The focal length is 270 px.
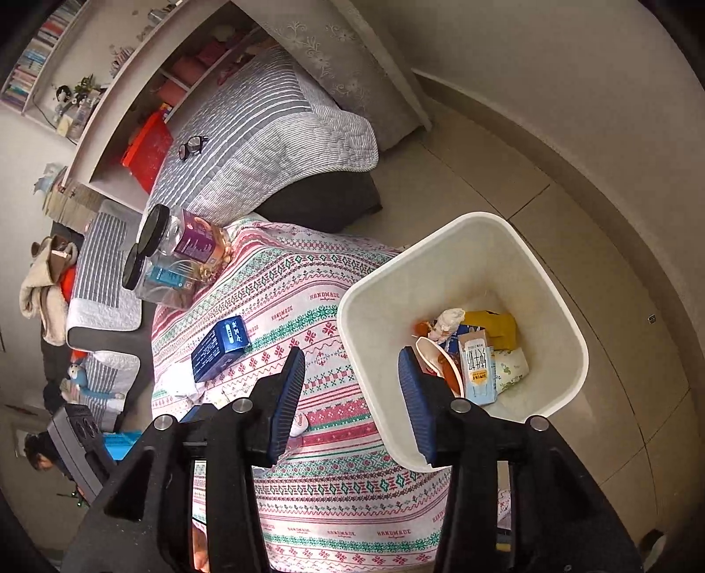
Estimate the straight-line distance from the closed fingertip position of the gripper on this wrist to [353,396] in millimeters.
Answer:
174

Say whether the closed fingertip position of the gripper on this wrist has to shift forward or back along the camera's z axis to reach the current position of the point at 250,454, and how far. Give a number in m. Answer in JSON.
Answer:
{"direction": "back", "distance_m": 0.066}

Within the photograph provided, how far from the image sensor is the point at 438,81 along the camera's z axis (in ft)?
1.861

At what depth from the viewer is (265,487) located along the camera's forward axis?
301mm

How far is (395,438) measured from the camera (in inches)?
9.74

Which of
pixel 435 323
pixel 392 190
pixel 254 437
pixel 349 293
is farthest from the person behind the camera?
pixel 392 190

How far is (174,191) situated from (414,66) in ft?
2.463

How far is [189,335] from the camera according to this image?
472 millimetres

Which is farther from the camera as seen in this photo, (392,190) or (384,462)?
(392,190)

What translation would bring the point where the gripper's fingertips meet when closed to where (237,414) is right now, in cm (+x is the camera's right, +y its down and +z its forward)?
(-3.7, 0.2, -5.7)

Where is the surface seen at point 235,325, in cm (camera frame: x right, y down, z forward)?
(-17.5, 5.6, 37.7)

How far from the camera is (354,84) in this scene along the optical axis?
46.5 cm

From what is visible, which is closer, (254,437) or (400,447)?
(254,437)

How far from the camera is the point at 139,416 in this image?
1.097 m

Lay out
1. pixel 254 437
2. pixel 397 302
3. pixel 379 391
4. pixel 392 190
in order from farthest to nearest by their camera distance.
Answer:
pixel 392 190 > pixel 397 302 > pixel 379 391 > pixel 254 437

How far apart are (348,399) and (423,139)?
26.56 inches

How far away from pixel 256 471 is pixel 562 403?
39.9cm

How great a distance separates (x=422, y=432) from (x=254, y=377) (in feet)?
1.118

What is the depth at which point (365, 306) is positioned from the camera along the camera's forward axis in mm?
334

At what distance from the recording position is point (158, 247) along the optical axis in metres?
0.357

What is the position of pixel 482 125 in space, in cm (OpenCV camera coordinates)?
(34.3, -42.9, 56.6)

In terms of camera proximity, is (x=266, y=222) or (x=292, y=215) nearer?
(x=266, y=222)

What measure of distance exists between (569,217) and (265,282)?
23.78 inches

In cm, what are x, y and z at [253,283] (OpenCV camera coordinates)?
(-15.7, -0.7, 41.1)

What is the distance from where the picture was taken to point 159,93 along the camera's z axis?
69.6 cm

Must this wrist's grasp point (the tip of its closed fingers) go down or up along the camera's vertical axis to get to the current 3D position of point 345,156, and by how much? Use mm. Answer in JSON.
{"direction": "up", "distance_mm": 244}

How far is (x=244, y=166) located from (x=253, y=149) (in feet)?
0.119
